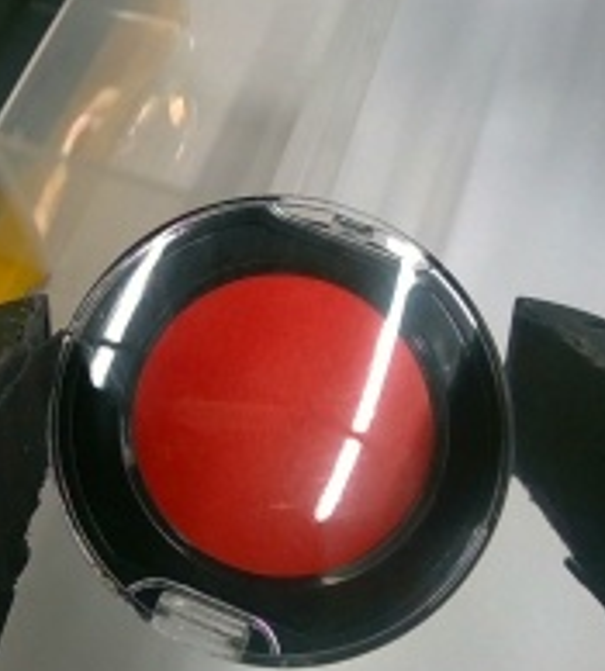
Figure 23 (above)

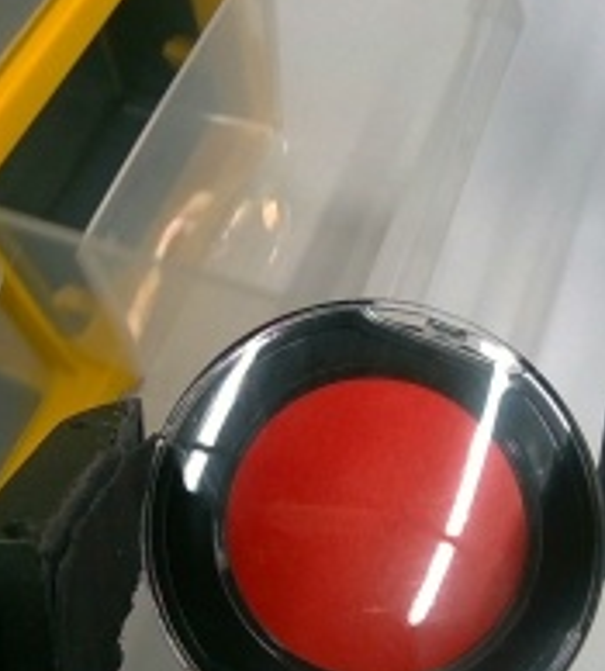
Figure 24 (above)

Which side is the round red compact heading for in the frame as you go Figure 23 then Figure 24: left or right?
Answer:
right
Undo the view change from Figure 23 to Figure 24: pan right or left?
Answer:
right
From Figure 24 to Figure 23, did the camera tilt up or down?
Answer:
down
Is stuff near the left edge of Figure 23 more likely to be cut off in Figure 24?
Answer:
no
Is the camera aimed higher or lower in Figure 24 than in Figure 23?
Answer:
higher
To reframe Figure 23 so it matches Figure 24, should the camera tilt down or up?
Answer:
up
